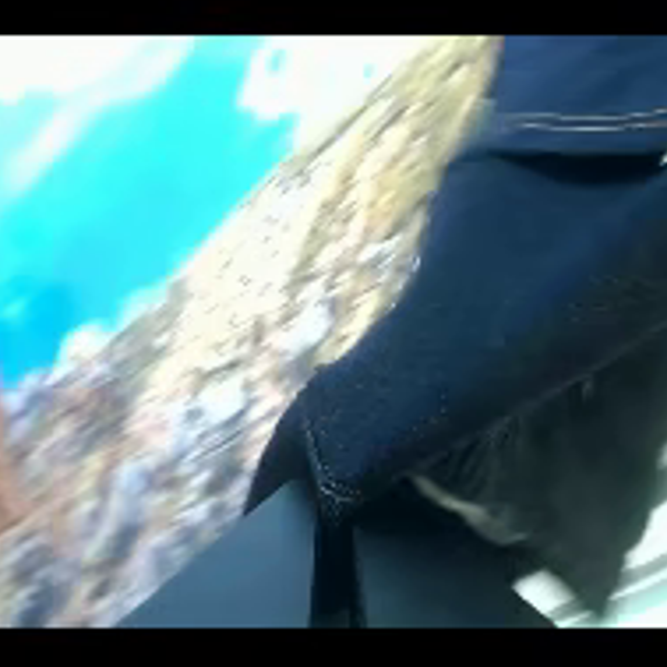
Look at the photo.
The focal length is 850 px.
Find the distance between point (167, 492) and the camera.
660 millimeters
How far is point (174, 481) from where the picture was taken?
658 millimeters
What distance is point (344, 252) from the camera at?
601 millimeters
